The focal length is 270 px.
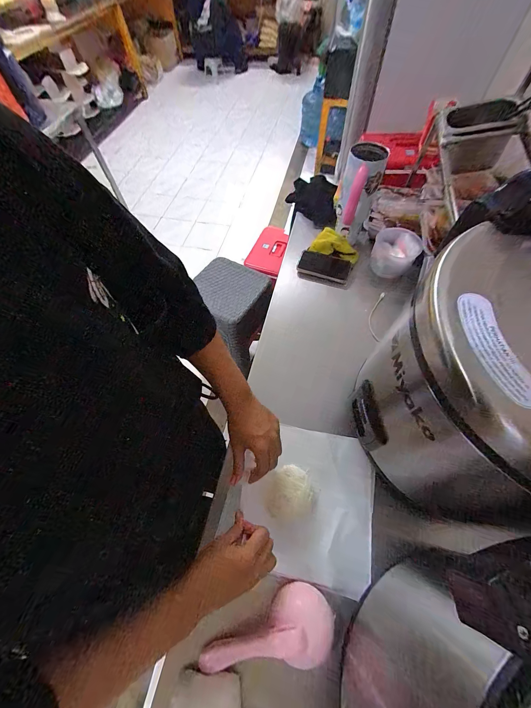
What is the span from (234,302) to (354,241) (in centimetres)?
48.7

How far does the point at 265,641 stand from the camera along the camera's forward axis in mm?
383

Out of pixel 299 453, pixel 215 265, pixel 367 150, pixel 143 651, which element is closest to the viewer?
pixel 143 651

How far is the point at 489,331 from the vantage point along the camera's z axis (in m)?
0.266

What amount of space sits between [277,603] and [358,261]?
852mm

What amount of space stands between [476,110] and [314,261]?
0.490 meters

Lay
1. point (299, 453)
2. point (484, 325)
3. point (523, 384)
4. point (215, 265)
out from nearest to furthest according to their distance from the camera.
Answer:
point (523, 384) < point (484, 325) < point (299, 453) < point (215, 265)

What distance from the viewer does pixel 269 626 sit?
15.58 inches

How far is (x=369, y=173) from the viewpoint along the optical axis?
0.658 m

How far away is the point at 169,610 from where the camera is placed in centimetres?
34.1

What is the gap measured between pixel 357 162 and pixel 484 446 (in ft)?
2.194

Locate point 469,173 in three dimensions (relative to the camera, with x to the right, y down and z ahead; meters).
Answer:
(0.541, -0.479, 0.721)

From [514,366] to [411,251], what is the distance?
1.816 ft

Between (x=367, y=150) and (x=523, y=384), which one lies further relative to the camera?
(x=367, y=150)

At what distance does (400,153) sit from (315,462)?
4.066ft

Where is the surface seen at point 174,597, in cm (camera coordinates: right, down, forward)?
(-11.7, 31.4, 35.2)

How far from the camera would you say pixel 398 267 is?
0.749 m

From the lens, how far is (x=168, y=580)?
36.5cm

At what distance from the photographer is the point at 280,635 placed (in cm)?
38.4

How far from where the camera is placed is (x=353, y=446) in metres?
0.551

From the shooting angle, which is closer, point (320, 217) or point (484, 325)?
point (484, 325)

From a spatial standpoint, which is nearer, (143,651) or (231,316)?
(143,651)

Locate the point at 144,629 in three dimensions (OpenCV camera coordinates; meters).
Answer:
(-0.143, 0.325, 0.321)
